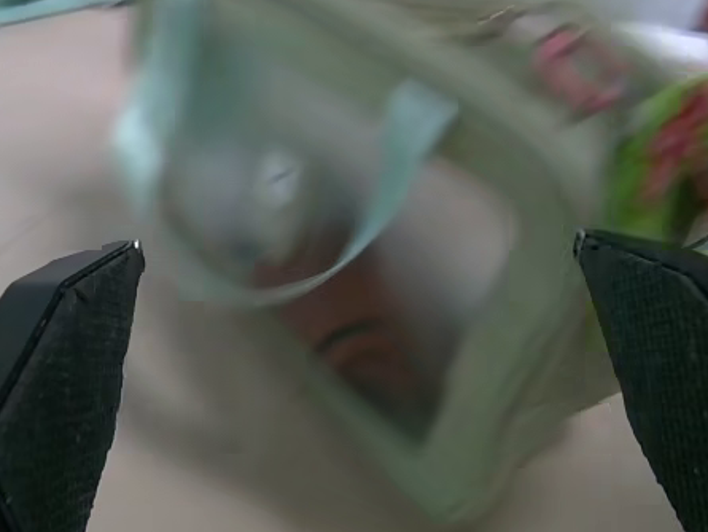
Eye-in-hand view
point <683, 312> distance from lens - 8 cm
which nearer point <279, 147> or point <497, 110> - point <497, 110>
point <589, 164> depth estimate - 16 cm
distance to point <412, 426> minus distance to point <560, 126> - 6 cm
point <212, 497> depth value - 23 cm
